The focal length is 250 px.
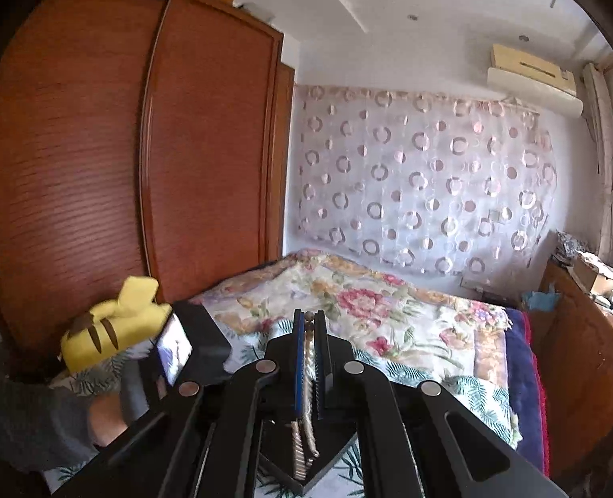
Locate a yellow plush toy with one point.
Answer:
(110, 332)

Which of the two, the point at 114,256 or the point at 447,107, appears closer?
the point at 114,256

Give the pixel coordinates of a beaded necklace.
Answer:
(299, 456)

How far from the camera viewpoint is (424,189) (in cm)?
173.2

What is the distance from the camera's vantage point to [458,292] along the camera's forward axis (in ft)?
5.75

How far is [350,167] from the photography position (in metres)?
2.01

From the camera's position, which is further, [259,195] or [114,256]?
[259,195]

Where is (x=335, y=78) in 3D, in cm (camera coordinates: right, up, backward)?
(25.9, 155.3, -183.9)

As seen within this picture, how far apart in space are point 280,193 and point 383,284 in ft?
4.48

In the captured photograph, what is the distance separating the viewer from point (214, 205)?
1.08 meters

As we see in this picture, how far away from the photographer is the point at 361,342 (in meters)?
0.83

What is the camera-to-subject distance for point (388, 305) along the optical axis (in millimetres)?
1098

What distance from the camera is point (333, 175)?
82.99 inches

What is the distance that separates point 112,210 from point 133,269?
0.25 m

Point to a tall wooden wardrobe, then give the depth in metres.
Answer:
(130, 168), 0.697 metres

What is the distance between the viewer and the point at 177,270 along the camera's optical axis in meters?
0.97

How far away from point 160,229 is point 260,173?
2.101 feet

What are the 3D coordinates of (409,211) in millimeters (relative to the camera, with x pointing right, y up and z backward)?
(821, 302, -1843)

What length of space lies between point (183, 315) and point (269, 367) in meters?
0.15

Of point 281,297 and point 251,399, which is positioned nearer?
point 251,399
